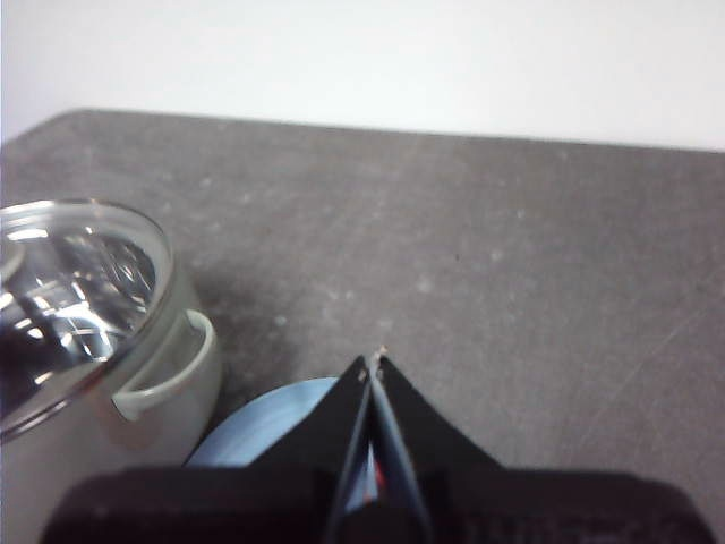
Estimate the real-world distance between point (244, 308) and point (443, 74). 432 millimetres
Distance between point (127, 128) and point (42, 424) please 719 millimetres
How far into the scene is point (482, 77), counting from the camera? 692 millimetres
